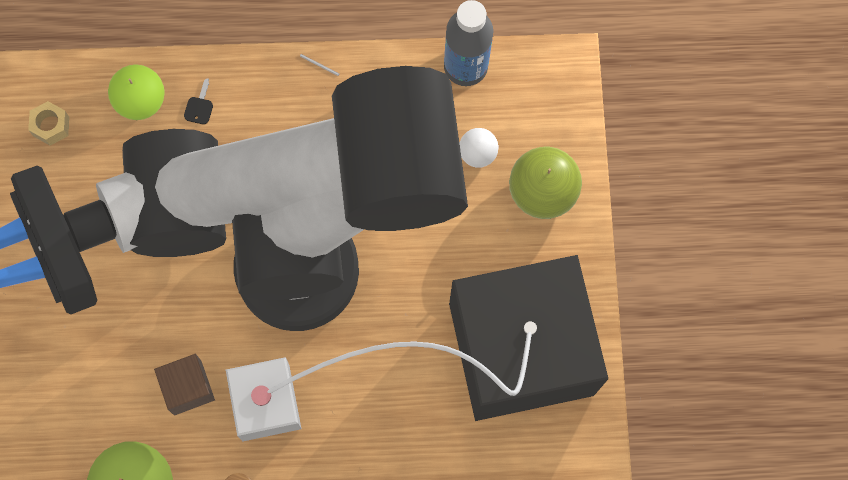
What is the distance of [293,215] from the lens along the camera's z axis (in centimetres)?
123.2

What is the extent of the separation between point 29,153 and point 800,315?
4.007ft

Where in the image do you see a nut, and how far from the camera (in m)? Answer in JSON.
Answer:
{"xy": [44, 113], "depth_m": 1.515}

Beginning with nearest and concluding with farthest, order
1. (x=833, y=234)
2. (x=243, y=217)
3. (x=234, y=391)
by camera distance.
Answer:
(x=243, y=217) → (x=234, y=391) → (x=833, y=234)

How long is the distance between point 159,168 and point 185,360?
19.7cm

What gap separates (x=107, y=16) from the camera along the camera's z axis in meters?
2.27

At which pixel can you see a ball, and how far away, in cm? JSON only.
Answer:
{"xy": [478, 147], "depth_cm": 148.0}

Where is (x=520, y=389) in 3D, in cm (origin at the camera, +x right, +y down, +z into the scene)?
(9.3, 14.5, 134.0)

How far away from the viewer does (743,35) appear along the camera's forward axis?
2278 millimetres

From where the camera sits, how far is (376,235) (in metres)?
1.50

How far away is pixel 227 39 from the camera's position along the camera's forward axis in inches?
89.15

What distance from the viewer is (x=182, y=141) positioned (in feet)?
4.63

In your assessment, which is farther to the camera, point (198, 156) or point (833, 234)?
point (833, 234)

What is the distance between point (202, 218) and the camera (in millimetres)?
1357

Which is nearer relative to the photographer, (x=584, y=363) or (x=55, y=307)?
(x=584, y=363)

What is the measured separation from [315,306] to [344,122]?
1.198 feet

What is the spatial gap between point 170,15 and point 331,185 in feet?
3.96

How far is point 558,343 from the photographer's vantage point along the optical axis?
135.2 centimetres

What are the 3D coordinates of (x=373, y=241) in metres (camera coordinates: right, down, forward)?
(-0.054, 0.002, 1.494)
